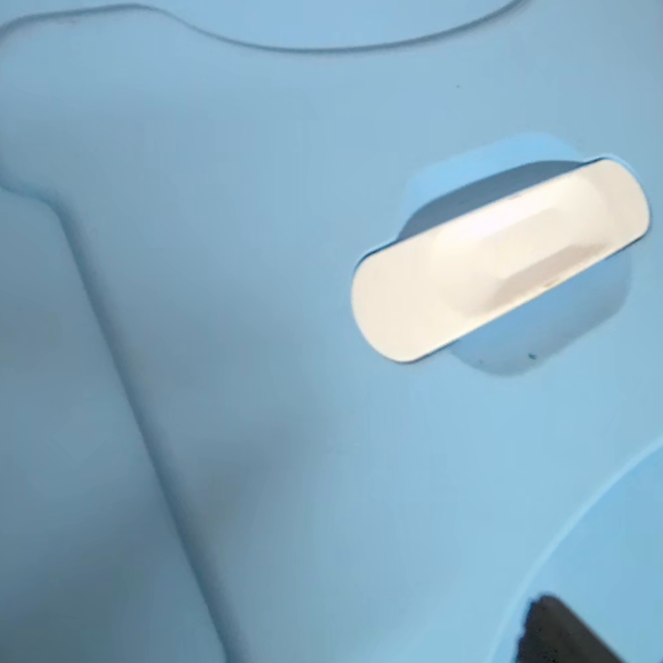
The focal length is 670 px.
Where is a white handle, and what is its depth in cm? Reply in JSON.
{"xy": [466, 270], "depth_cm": 16.4}
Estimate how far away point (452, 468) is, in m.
0.146
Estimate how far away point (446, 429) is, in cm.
14.9
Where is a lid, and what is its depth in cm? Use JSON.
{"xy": [63, 100], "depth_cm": 13.6}
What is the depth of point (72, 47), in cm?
14.1
